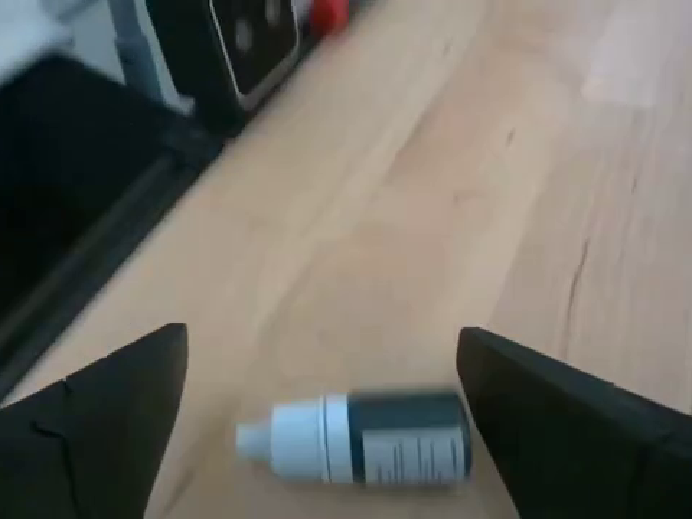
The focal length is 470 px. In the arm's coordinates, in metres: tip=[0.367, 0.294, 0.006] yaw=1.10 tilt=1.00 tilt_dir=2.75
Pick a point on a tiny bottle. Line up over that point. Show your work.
Tiny bottle: at (364, 436)
Where the gripper would land: (335, 366)
Offset right in the picture ≈ 0.005 m
Offset up in the picture ≈ -0.022 m
Picture right, in the arm's axes = (cos(yaw), sin(yaw)) = (cos(1.10), sin(1.10)) = (0.454, 0.891)
Picture up, in the arm's axes = (-sin(yaw), cos(yaw)) = (-0.891, 0.454)
Move = offset right · picture right + offset up · picture up = 0.005 · (0.454, 0.891) + (-0.022) · (-0.891, 0.454) = (0.022, -0.006) m
Target = tip + move = (0.367, 0.294) + (0.022, -0.006) = (0.389, 0.288) m
Distance to move = √(0.022² + (-0.006)²) = 0.023 m
Already lined up (within 0.02 m)? 0.023 ≥ 0.02, so no
